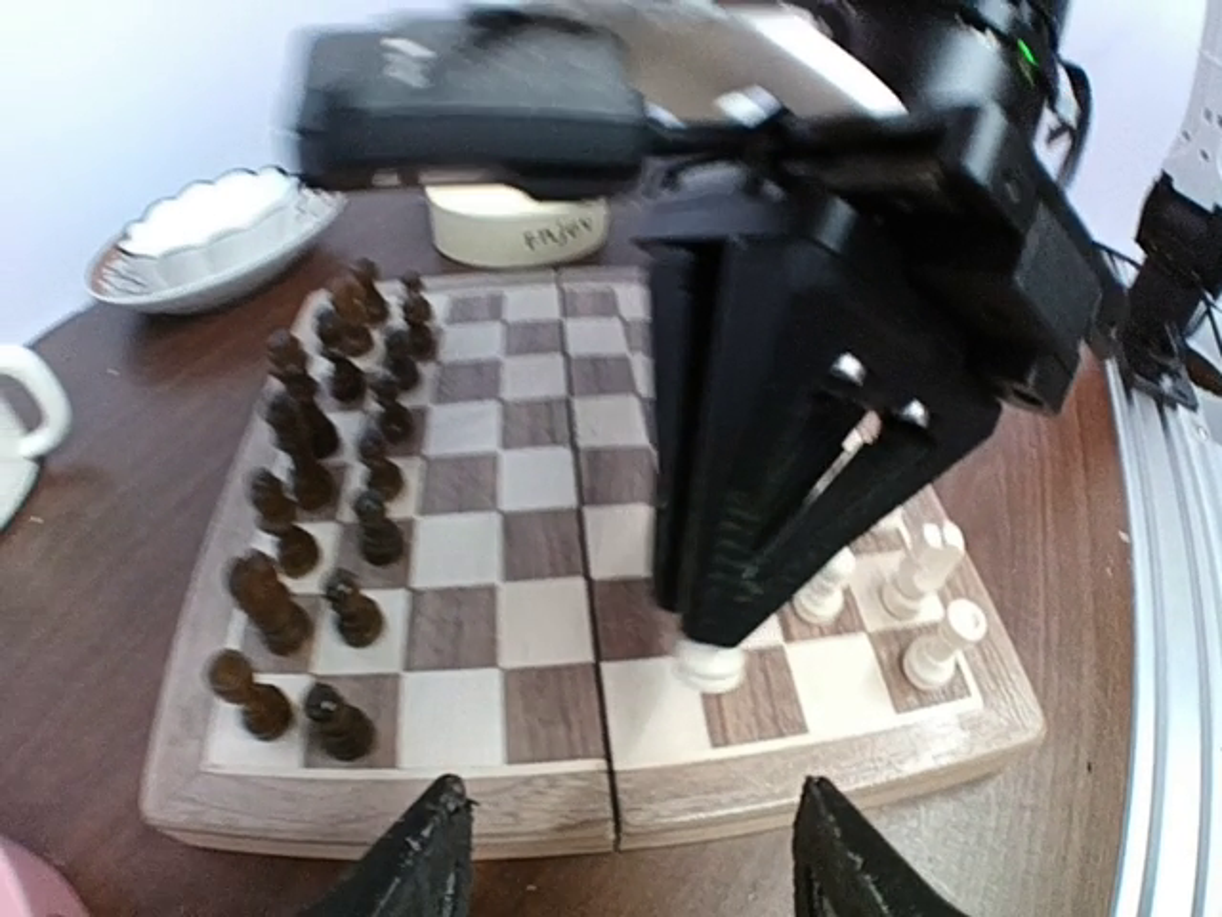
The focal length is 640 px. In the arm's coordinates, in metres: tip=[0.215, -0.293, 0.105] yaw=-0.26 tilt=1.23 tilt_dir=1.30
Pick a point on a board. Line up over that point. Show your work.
Board: at (520, 677)
Going straight down, the gripper lands at: (622, 896)
Gap right in the image ≈ -0.031 m
Gap up in the image ≈ 0.059 m
Image right, in the arm's axes = (cos(yaw), sin(yaw)) = (cos(-0.26), sin(-0.26)) = (0.966, -0.257)
Image up, in the arm's axes = (-sin(yaw), cos(yaw)) = (0.257, 0.966)
Move = gap right * image right + gap up * image up = -0.031 * (0.966, -0.257) + 0.059 * (0.257, 0.966) = (-0.015, 0.065) m
New position = tip + move = (0.215, -0.293) + (-0.015, 0.065) = (0.200, -0.228) m
Length of the move = sqrt((-0.015)^2 + 0.065^2) = 0.067 m
Lined up to begin with (within 0.02 m)? 0.067 >= 0.02, so no
